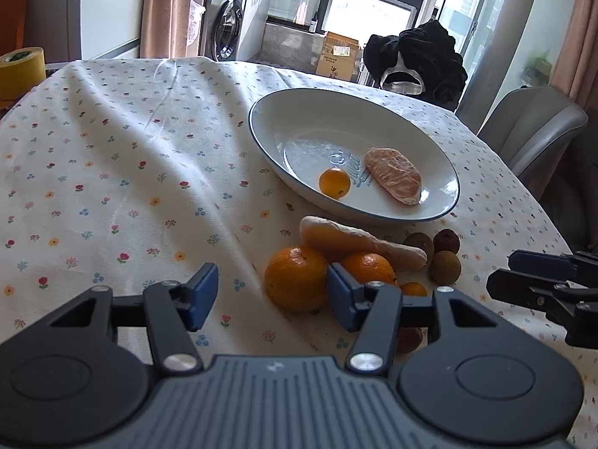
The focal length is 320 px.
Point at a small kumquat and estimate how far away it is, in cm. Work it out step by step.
Pixel: (335, 183)
Opposite edges: (319, 176), (349, 189)
Size in pixels = √((349 − 319)² + (189 − 176)²) = 33 px
True size ≈ 2.6 cm
Distance from the camera = focal length × true size ÷ size in pixels = 320 × 2.6 ÷ 33 = 25.2 cm
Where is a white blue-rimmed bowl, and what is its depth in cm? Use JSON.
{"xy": [277, 102], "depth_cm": 31.5}
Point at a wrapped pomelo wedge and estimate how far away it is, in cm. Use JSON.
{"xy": [393, 175], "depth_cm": 28.1}
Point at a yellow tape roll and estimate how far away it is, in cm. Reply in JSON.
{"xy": [18, 72], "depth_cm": 28.9}
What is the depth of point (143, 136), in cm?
26.0
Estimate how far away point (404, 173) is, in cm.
27.7
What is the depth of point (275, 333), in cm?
16.8
